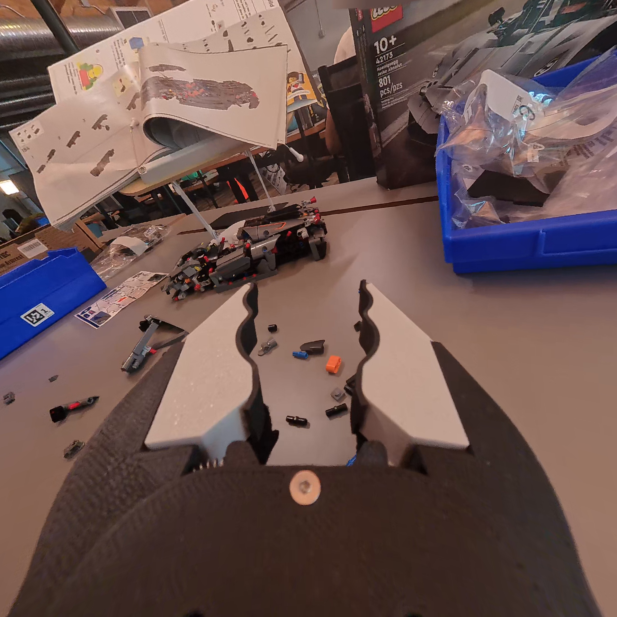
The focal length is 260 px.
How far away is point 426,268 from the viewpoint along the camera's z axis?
11.02 inches

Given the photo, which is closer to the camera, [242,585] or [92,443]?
[242,585]

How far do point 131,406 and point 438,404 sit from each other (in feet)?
0.269

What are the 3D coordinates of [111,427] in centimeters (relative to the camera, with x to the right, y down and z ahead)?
(-4.8, 2.9, 6.3)

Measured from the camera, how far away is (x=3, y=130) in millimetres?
4862

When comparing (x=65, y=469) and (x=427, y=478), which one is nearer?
(x=427, y=478)

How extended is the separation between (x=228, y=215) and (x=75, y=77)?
0.376 metres

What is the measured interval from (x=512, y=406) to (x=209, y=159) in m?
0.495

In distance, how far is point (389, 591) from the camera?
0.038 meters

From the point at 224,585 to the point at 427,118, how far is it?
20.65 inches

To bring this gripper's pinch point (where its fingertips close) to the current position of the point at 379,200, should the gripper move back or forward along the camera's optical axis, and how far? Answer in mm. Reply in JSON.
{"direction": "forward", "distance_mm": 316}

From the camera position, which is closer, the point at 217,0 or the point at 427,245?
the point at 427,245

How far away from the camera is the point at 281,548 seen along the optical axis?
0.042m

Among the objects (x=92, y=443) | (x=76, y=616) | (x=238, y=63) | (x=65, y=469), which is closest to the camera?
(x=76, y=616)

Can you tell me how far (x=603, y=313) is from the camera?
0.180 m

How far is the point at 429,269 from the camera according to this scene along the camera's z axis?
27.7cm

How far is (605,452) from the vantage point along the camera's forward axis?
128mm

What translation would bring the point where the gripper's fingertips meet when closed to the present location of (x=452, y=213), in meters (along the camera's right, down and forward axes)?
(0.134, -0.073, 0.089)

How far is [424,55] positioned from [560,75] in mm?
162

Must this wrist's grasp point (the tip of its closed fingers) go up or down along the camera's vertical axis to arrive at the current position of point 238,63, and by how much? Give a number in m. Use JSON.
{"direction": "up", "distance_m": 0.390}

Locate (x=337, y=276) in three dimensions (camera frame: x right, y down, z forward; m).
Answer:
(0.037, -0.040, 0.325)

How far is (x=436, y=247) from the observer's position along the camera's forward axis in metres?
0.303

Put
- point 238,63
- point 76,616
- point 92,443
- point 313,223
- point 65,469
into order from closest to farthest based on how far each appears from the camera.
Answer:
point 76,616 < point 92,443 < point 65,469 < point 313,223 < point 238,63

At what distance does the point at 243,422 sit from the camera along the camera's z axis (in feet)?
0.228

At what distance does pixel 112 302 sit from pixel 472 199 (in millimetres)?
623

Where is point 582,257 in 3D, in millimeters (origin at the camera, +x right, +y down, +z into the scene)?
(209, -39, 198)

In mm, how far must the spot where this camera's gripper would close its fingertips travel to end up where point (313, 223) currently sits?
246
